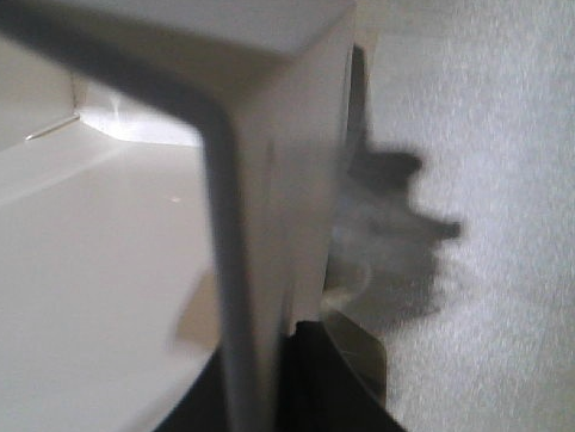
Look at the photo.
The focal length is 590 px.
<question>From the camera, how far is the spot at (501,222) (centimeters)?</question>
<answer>74.7</answer>
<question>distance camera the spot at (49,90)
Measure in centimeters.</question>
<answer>53.3</answer>
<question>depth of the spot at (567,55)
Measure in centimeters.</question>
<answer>71.8</answer>
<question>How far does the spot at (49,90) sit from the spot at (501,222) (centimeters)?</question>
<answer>54.2</answer>
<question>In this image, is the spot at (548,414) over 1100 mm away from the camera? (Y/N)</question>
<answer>N.</answer>
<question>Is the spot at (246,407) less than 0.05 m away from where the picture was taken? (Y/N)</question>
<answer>N.</answer>
